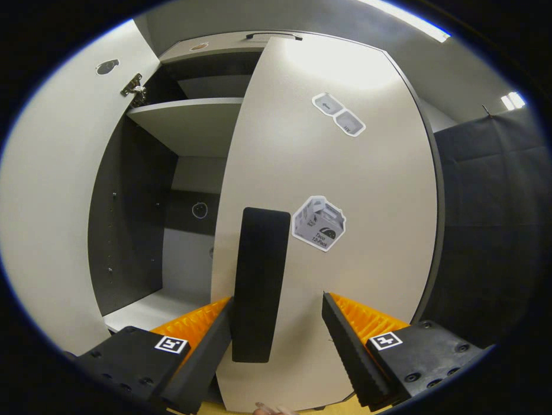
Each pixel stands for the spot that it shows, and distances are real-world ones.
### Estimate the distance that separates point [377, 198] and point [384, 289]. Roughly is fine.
11cm

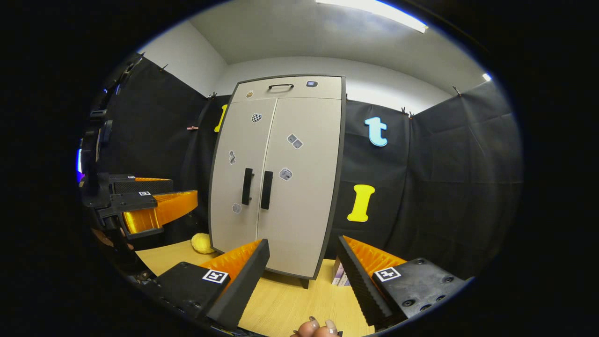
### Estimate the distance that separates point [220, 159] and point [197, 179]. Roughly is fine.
81cm

